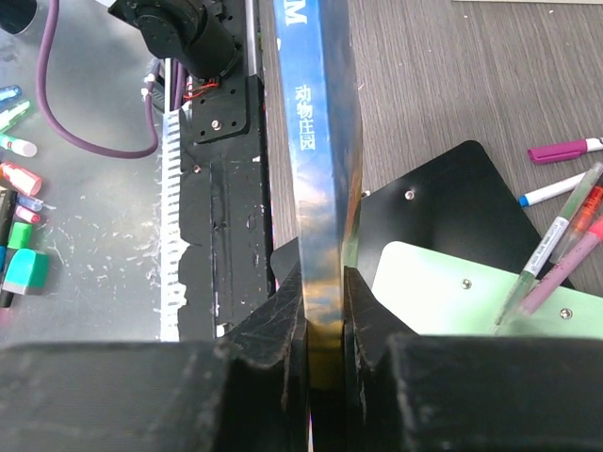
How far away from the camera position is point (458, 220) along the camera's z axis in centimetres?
32.9

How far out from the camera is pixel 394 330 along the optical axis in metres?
0.085

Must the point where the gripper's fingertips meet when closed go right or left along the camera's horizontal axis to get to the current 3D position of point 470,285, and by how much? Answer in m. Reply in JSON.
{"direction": "right", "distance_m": 0.123}

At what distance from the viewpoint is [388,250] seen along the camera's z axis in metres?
0.343

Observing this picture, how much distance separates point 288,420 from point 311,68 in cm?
6.1

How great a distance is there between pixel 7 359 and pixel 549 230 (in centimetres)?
32.7

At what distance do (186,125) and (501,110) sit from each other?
0.337 m

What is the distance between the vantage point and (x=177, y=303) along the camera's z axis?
1.421ft

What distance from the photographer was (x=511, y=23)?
0.355m

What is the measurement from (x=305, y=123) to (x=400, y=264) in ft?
0.905

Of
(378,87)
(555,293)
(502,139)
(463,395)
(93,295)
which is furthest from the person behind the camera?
(93,295)

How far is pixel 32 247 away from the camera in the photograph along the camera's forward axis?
54.1 cm

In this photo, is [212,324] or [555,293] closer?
[555,293]

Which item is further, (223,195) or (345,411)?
(223,195)

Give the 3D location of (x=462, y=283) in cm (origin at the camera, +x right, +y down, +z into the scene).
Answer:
(12.7, 4.6, 31.2)

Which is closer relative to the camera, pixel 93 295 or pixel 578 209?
pixel 578 209

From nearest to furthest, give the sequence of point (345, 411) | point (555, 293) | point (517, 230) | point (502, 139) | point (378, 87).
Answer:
point (345, 411)
point (555, 293)
point (517, 230)
point (502, 139)
point (378, 87)

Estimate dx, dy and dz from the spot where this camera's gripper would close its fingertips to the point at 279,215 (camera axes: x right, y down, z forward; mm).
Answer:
(-31, -28, 261)

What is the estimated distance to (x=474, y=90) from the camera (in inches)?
13.97

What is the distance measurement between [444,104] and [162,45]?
0.274 meters

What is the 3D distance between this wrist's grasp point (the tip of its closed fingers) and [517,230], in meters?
0.228

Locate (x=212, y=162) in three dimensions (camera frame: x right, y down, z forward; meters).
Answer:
(-0.096, -0.070, 0.456)

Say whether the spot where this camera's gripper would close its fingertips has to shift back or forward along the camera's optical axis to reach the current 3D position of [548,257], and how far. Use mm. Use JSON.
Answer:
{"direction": "forward", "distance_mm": 140}

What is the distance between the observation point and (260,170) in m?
0.430

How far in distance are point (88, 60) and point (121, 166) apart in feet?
0.630

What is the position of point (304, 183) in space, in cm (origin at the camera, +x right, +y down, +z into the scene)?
(0.1, -0.9, 8.3)

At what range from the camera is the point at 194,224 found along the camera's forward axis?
1.461 feet
